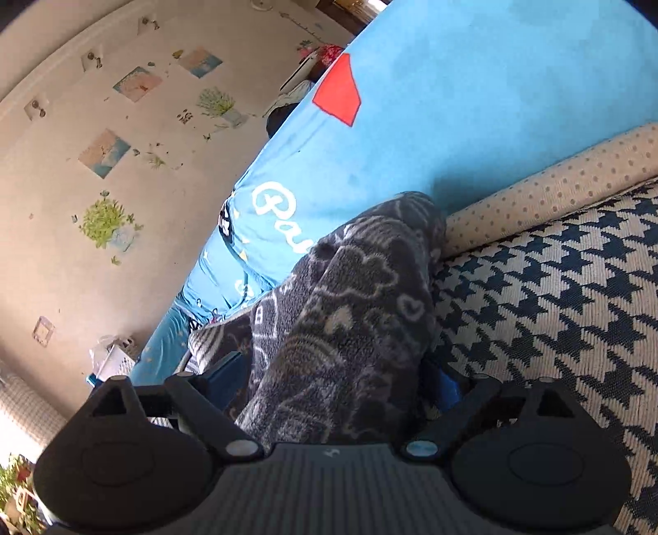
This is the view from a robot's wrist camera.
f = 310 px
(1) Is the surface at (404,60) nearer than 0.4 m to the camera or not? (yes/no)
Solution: yes
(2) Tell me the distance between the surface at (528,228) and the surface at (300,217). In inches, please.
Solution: 9.9 in
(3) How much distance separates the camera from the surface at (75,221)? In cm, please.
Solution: 146.2 cm
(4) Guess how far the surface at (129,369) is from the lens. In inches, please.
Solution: 50.1 in
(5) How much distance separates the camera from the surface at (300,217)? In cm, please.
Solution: 35.2 cm
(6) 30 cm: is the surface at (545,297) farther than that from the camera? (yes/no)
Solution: no
